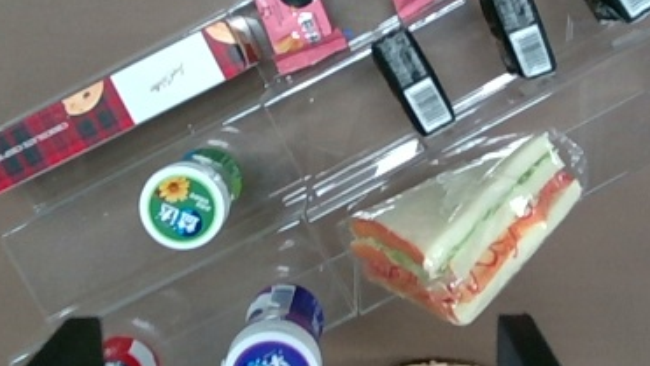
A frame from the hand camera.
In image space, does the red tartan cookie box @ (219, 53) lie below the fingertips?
no
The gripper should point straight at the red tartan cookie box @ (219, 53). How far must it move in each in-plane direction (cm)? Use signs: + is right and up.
-8.4, 3.7
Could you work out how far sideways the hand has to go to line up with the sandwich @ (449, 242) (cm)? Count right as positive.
6.1
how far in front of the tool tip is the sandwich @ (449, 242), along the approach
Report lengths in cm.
19.3
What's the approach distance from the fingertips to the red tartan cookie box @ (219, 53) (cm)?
33.3
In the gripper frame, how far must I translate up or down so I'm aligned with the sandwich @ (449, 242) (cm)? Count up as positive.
-5.1
